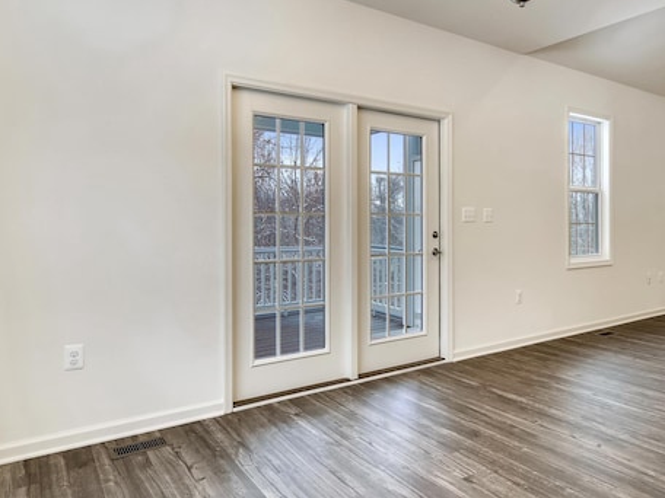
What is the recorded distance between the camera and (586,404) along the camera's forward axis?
3021 mm

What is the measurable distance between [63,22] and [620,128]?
5.35 m

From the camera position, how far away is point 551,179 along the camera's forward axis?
4547 millimetres

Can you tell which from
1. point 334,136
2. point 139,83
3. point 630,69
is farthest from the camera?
point 630,69

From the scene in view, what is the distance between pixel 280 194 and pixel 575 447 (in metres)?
2.17

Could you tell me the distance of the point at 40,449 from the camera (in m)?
2.41

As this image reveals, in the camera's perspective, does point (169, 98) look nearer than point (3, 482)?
No

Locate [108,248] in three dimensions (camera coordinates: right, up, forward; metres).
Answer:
(-1.17, 0.01, 2.54)

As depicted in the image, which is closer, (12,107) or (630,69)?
(12,107)

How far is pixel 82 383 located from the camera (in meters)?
2.51

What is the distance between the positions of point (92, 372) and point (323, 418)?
1.27 m

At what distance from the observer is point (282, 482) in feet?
7.05

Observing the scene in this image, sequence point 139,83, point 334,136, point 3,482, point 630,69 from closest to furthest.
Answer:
point 3,482 < point 139,83 < point 334,136 < point 630,69

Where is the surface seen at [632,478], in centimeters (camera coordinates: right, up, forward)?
(132, -101, 216)

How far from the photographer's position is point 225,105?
2809 mm

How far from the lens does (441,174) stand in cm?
383

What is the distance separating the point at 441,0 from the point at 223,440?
3.08m

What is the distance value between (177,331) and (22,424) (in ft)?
2.68

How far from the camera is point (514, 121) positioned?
4.25 meters

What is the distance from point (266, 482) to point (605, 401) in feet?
7.28

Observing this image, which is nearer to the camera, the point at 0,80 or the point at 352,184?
the point at 0,80

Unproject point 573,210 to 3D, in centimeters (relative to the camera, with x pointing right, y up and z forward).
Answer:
(253, 41, 501)

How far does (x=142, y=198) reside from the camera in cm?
261
